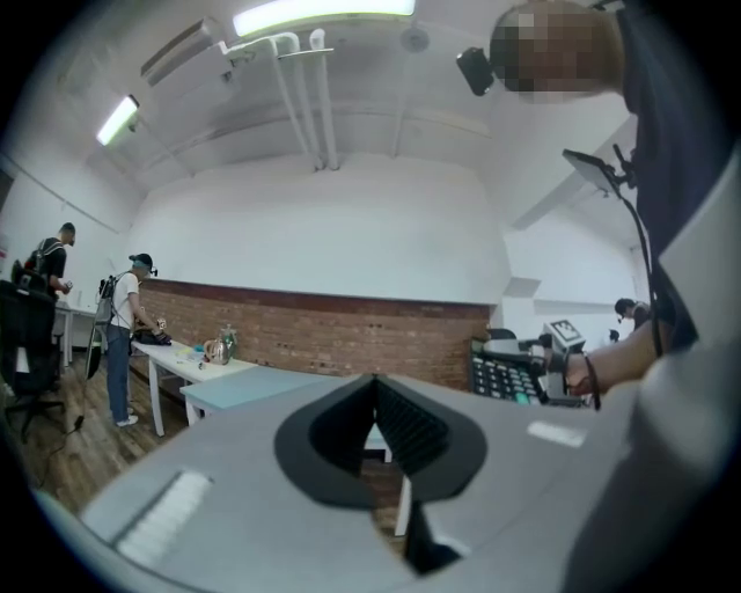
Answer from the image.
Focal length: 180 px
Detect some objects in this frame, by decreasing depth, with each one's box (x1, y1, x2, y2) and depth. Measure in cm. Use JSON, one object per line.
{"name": "black office chair", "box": [487, 328, 516, 341], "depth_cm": 117.6}
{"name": "silver kettle", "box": [204, 337, 230, 365], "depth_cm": 108.1}

